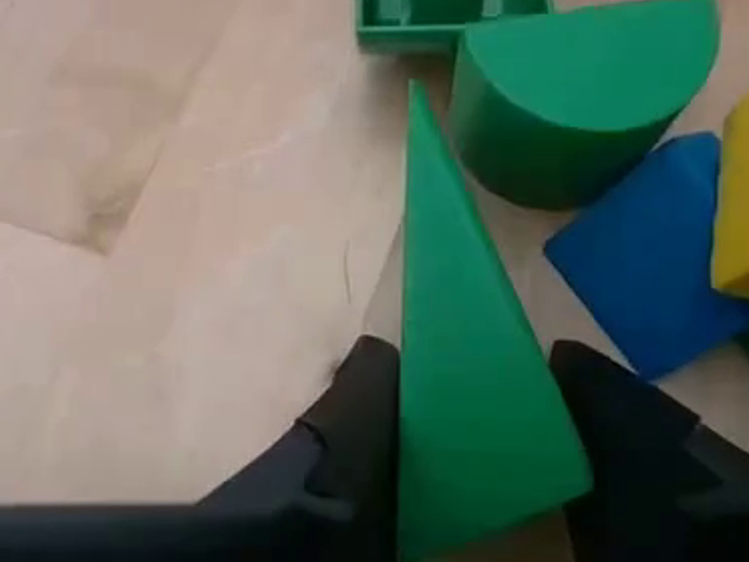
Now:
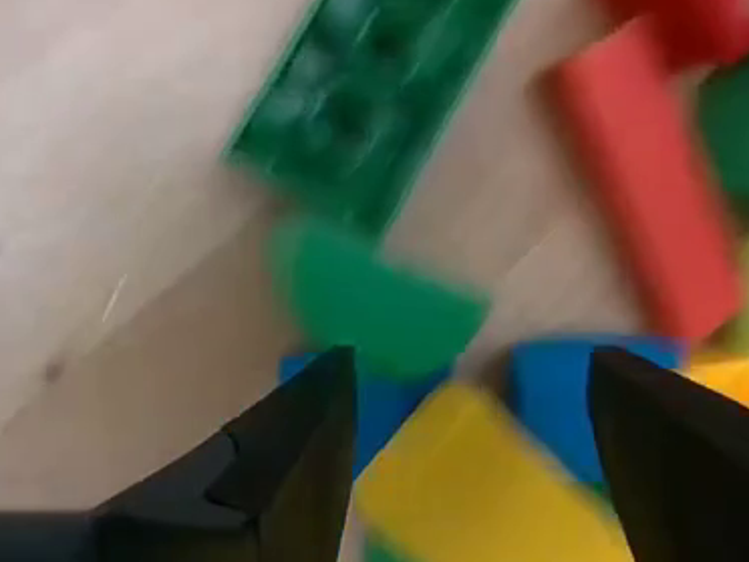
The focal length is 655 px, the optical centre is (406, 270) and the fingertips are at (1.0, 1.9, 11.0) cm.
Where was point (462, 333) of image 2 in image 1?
[709, 24]
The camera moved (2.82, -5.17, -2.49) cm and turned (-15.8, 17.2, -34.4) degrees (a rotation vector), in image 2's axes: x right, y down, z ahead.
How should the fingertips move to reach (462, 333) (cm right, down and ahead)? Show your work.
Match in image 1: (709, 24)
Lens distortion: small
Corrected for the turn = (709, 24) rotated by (15.8, -17.2, 34.4) degrees = (655, 14)
Disparity in y = 14 − 333 = -319 px
Pixels from centre = 14 − 270 = -256 px
Depth = (focal length × move down − pixels from centre × move ahead) / disparity = (655 × (-5.17) − (-256) × (-2.49)) / (-319) = (-3386.35 − 637.44) / (-319) = -4023.79 / (-319) = 12.6 cm
Right of the camera = (x − centre x) × depth / focal length = (462 − 406) × 12.6 / 655 = 1.1 cm
Down from the camera = (y − centre y) × depth / focal length = (333 − 270) × 12.6 / 655 = 1.2 cm
Offset = (right, down, depth) − fingertips = (1.1, 1.2, 12.6) − (1.0, 1.9, 11.0) = (0.1, -0.7, 1.6) cm
Would closing now pinch that exact spot? no
